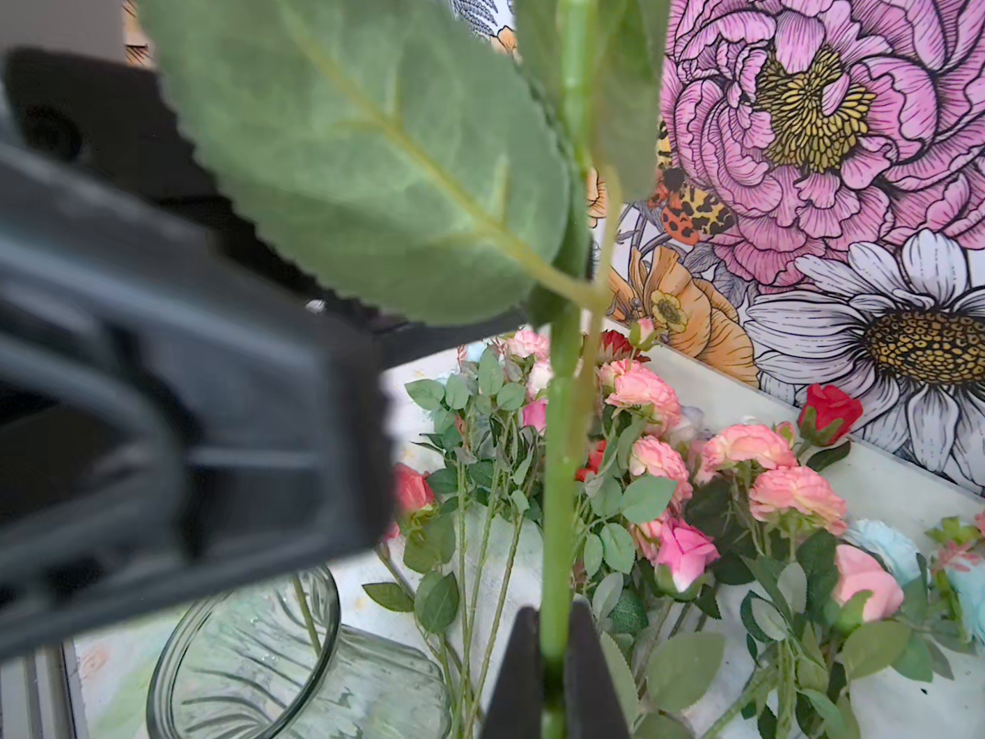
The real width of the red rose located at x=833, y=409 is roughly 5 centimetres.
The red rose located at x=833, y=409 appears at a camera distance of 49 centimetres.
